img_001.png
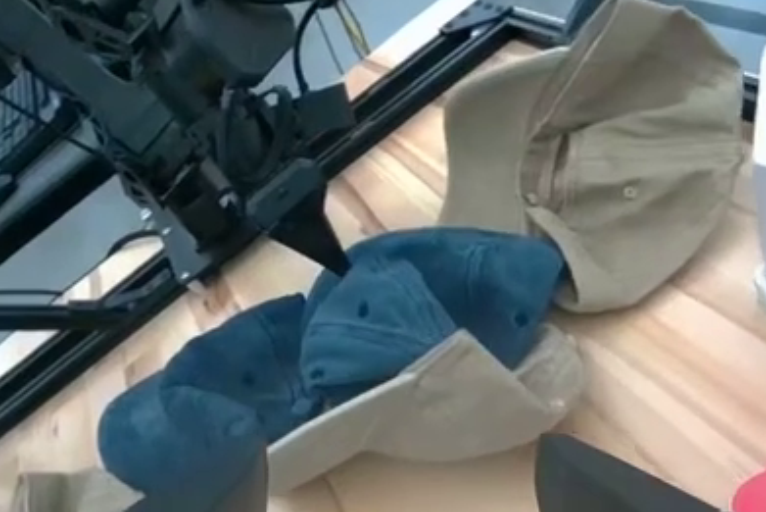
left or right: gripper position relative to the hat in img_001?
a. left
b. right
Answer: a
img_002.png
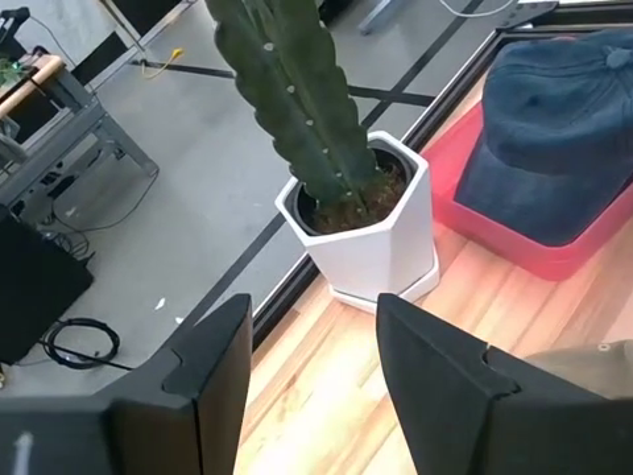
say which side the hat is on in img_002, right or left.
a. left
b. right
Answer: b
